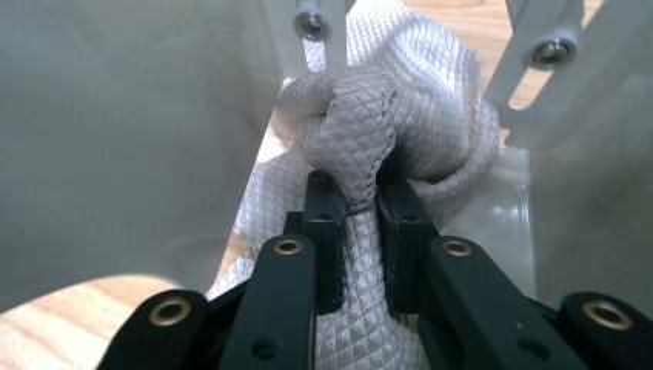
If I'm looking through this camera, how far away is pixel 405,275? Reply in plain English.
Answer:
The depth at pixel 405,275 is 76 mm.
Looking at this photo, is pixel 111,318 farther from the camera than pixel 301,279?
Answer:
yep
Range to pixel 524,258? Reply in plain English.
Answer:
Along the camera's viewing axis, pixel 524,258 is 106 mm out.
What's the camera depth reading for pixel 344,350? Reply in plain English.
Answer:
In camera coordinates, pixel 344,350 has a depth of 74 mm.
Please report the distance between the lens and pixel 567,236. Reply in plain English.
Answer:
The distance from the camera to pixel 567,236 is 109 mm.
